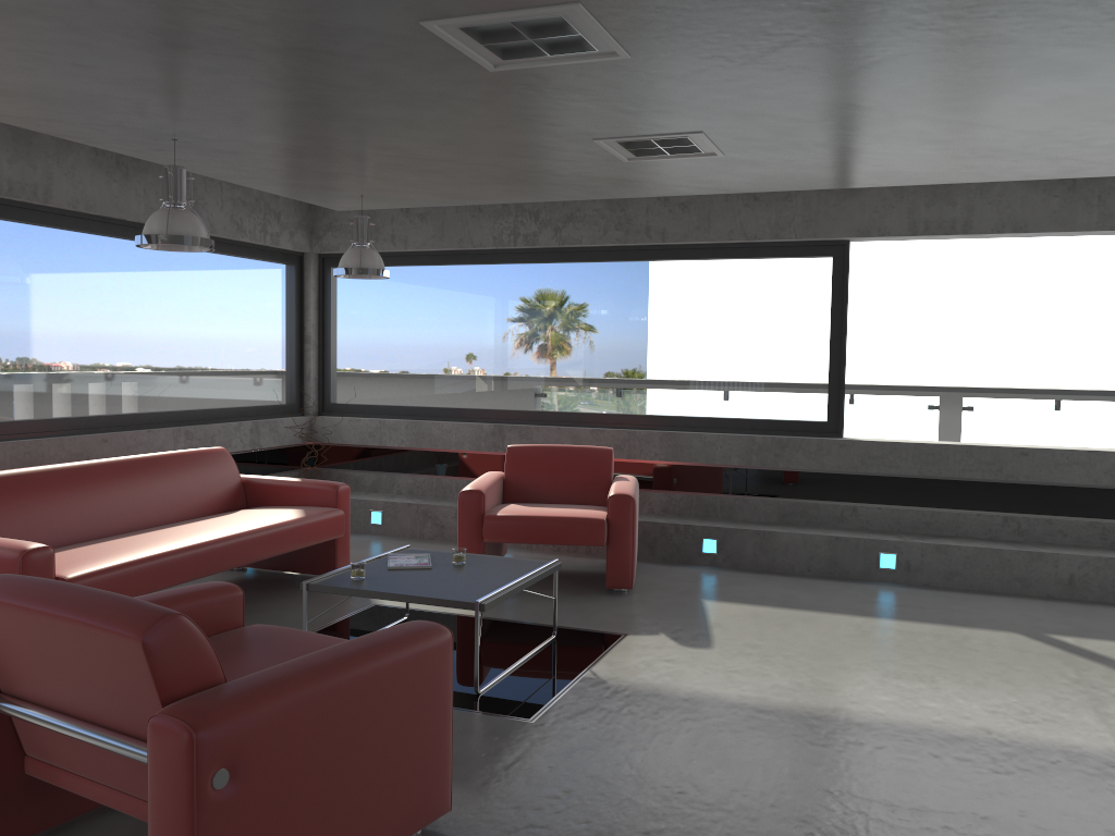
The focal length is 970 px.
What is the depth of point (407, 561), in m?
5.207
